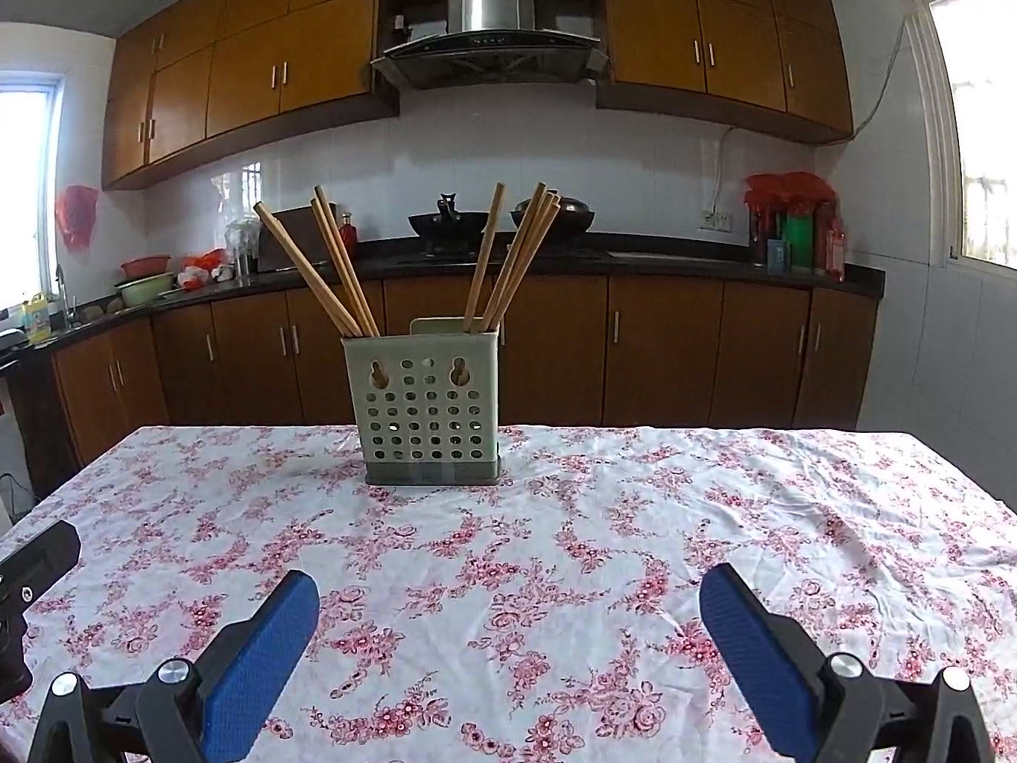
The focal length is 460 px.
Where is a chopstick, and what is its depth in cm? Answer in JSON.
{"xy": [343, 320], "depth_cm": 34.6}
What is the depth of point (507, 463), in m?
0.46
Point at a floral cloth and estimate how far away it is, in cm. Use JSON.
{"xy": [509, 720], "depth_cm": 20.5}
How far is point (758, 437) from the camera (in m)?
0.52
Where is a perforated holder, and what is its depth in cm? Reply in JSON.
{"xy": [422, 390], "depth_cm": 38.5}
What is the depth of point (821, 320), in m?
1.42
